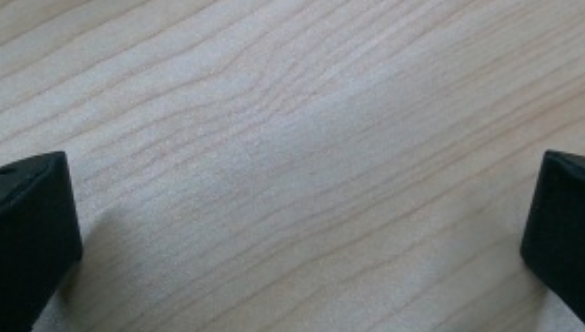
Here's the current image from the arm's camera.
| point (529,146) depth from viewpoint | 108 millimetres |
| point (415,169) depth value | 103 millimetres |
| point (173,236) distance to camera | 94 millimetres |
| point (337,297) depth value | 91 millimetres |
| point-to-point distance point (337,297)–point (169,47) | 72 millimetres |
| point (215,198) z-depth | 98 millimetres |
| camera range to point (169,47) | 114 millimetres |
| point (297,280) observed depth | 92 millimetres |
